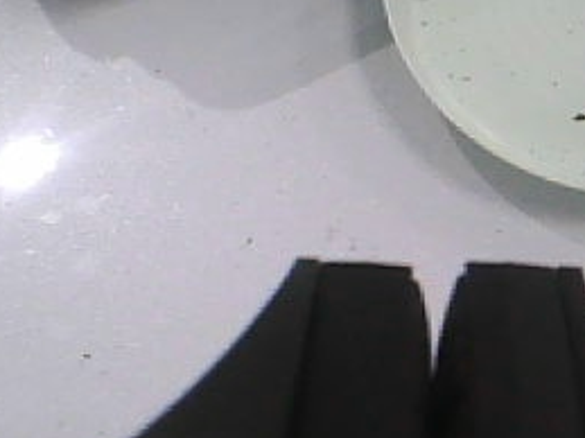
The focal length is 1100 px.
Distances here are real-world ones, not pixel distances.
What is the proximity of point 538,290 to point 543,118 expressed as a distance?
290 millimetres

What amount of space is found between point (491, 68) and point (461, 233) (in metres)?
0.063

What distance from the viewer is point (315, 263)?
11.4 cm

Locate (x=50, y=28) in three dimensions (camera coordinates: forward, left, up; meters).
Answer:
(0.431, 0.091, 0.073)

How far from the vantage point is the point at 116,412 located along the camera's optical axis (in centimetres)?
37.4

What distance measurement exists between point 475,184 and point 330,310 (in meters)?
0.288

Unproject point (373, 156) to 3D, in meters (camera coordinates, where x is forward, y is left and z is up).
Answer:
(0.395, -0.029, 0.022)

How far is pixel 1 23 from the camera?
0.434 meters

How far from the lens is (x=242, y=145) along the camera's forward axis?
40.4 centimetres

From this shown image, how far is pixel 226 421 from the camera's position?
88 mm

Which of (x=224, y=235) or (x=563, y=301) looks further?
(x=224, y=235)

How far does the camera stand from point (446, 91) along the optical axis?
15.52 inches

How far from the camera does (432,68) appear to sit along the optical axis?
0.398 metres

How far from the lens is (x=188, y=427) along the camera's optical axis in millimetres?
87

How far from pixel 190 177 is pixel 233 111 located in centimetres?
2.9

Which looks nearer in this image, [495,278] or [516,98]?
[495,278]

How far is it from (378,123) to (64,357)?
0.131 m

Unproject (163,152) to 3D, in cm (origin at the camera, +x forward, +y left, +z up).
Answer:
(40.6, 4.6, 2.4)

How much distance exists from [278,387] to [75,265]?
311 mm

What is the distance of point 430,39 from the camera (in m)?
0.403

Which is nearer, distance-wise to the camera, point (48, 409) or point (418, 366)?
point (418, 366)
